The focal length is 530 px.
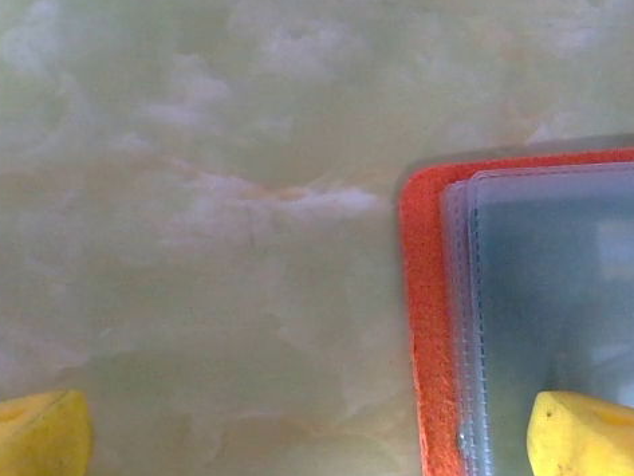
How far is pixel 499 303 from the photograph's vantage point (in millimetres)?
104

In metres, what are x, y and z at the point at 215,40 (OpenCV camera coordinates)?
(-0.020, -0.038, 0.100)

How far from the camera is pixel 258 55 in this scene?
101mm

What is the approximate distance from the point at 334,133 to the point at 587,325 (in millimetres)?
63

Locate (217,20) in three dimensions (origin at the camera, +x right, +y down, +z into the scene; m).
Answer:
(-0.019, -0.042, 0.100)

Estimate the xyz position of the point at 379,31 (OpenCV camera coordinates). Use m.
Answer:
(0.013, -0.041, 0.104)

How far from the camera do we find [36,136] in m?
0.10

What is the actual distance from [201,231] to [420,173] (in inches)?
1.72

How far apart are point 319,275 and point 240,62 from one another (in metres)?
0.04

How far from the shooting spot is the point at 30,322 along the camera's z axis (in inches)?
3.71

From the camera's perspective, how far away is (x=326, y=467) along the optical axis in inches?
3.94

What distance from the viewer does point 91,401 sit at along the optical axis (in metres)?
0.10

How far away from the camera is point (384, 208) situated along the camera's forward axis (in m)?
0.10

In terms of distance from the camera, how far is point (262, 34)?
3.97 inches

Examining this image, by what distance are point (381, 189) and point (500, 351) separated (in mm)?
39

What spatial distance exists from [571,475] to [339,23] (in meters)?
0.09

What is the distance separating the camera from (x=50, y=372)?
95mm

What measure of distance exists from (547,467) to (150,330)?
7.3 cm
